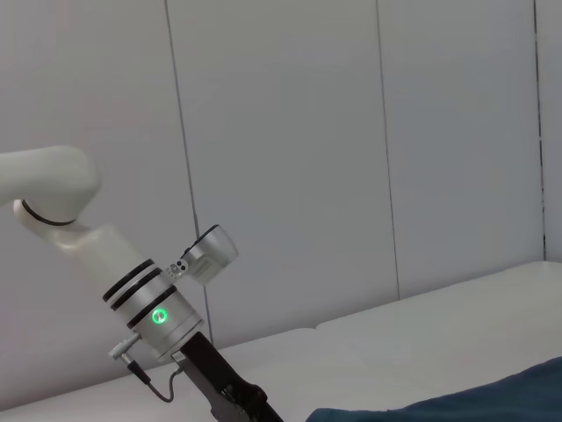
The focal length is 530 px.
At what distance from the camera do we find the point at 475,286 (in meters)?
1.033

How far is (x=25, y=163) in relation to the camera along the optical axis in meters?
0.467

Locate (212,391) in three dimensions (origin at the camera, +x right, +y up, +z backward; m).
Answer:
(-0.069, -0.166, -0.496)

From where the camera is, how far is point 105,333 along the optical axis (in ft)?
2.622

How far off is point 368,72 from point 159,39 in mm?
361

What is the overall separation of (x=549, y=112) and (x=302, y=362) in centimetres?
72.4

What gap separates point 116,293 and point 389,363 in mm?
415

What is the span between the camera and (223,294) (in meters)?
0.864

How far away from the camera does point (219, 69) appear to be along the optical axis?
0.825 m

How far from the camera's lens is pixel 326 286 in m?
0.941

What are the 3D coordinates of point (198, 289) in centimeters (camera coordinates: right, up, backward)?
(-13.9, -12.2, -84.6)

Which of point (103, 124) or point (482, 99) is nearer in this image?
point (103, 124)

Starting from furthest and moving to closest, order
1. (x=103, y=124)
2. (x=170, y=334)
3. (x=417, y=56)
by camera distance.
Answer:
(x=417, y=56)
(x=103, y=124)
(x=170, y=334)

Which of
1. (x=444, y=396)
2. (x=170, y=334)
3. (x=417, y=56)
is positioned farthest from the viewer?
(x=417, y=56)

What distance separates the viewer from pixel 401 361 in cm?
74.8

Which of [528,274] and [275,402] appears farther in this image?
[528,274]

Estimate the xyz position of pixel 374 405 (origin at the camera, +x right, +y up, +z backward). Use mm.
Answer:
(105, -230, -640)

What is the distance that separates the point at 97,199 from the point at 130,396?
0.920 feet

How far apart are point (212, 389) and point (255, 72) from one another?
20.72 inches

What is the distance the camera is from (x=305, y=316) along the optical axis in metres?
0.931

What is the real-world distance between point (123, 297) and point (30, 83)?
394 millimetres

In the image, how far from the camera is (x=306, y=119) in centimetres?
89.4

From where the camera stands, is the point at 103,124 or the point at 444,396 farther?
the point at 103,124
